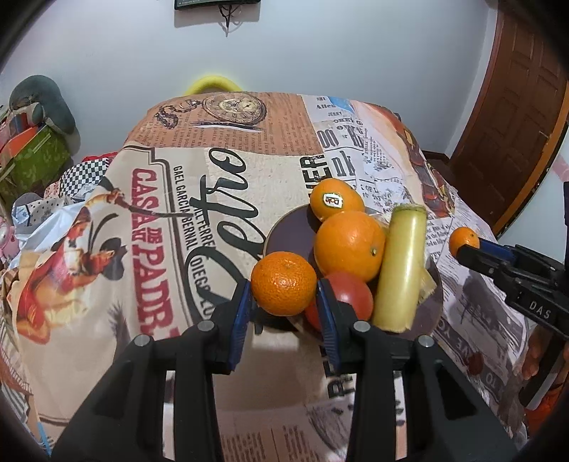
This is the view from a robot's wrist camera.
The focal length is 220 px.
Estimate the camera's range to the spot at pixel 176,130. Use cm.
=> 30.6 centimeters
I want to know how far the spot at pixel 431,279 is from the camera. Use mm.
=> 166 millimeters
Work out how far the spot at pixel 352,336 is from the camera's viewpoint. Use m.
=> 0.073 meters
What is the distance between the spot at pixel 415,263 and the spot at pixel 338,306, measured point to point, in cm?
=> 9.6 centimeters
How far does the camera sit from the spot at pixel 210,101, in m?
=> 0.365 meters
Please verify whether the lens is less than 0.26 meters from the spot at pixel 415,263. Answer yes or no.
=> yes
